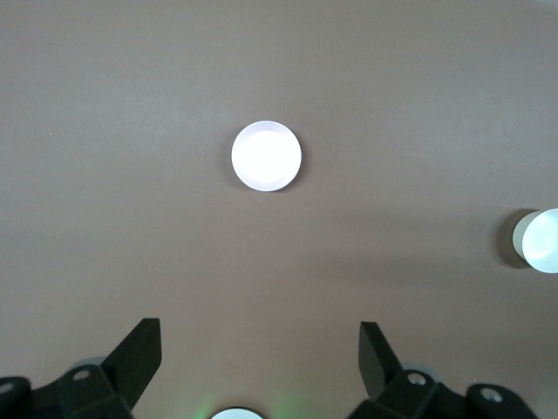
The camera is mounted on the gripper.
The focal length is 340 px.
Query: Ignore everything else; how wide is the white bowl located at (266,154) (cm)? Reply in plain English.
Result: 12.3cm, roughly.
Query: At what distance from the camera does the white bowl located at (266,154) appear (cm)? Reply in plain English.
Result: 61.6cm from the camera.
